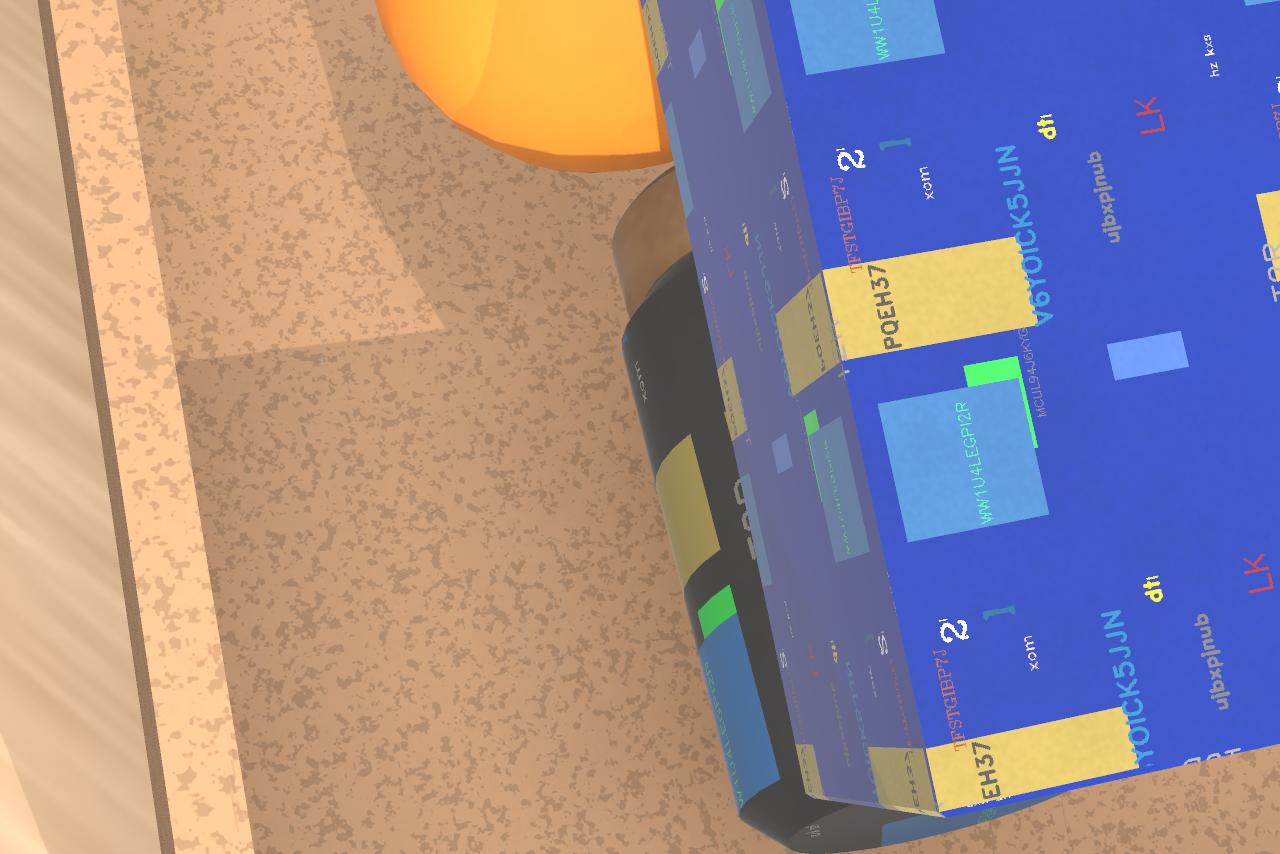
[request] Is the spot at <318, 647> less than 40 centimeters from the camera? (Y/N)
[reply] Y
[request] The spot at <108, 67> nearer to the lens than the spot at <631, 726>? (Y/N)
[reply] Y
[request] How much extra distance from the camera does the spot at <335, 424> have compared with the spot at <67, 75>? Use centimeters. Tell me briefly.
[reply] Approximately 11.6 centimeters.
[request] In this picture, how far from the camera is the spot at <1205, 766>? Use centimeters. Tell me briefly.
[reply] 35.6 centimeters.
